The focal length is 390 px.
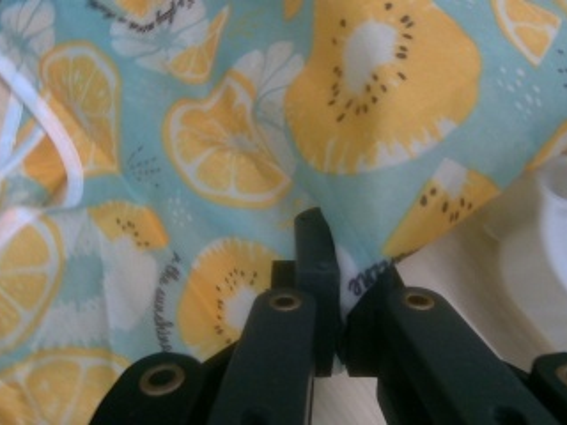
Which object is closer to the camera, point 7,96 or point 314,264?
point 314,264

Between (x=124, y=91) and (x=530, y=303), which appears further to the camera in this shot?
(x=124, y=91)

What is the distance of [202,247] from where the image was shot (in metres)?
0.124

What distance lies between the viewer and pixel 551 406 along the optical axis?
0.054 m

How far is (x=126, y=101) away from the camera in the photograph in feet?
0.505

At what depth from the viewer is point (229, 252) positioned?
0.389ft

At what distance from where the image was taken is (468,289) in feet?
0.442

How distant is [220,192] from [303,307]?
65mm

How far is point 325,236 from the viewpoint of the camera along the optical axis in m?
0.087

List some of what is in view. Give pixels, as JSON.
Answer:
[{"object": "fruit-print bag", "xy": [254, 133]}]

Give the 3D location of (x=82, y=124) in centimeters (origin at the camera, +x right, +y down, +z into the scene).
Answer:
(-8.4, -3.7, 16.2)

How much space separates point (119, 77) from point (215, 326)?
4.29 inches

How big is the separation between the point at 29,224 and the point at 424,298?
0.451ft

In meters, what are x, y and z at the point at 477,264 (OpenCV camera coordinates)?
(0.070, 0.019, 0.137)

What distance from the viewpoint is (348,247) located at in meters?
0.081

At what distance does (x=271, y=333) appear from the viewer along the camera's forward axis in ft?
0.202

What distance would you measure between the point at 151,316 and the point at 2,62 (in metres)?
0.139

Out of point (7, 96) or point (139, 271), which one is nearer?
point (139, 271)
